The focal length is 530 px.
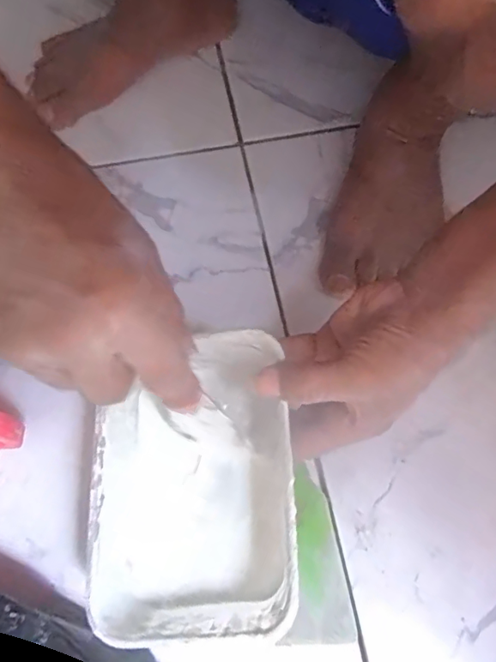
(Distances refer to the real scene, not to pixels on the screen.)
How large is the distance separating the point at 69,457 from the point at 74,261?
253 millimetres

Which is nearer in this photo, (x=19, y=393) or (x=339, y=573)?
(x=339, y=573)

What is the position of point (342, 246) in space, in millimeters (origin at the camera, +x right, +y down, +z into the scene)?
(82, -74, 462)

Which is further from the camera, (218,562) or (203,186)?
(203,186)

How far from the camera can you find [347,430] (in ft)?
1.085

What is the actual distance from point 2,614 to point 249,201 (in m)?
0.373

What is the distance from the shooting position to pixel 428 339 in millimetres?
295

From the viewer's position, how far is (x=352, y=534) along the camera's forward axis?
0.397 metres

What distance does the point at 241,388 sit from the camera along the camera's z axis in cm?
35.5

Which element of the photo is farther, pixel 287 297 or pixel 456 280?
pixel 287 297

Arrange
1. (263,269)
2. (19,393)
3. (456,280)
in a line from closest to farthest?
1. (456,280)
2. (19,393)
3. (263,269)

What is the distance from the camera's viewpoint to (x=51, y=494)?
0.402 meters

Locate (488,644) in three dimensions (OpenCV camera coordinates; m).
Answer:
(0.167, 0.218, 0.372)

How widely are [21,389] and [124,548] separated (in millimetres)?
168

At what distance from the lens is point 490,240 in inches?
11.59

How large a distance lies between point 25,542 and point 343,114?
1.564 feet

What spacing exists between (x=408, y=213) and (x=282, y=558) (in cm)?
29.8

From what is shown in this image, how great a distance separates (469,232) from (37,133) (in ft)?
0.761

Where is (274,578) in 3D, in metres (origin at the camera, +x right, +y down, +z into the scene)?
(0.016, 0.151, 0.327)

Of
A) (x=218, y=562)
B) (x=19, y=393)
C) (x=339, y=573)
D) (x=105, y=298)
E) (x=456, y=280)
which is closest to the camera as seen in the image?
(x=105, y=298)

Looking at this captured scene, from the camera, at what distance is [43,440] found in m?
0.417

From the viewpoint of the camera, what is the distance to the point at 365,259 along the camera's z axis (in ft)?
1.490

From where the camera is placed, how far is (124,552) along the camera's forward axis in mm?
334
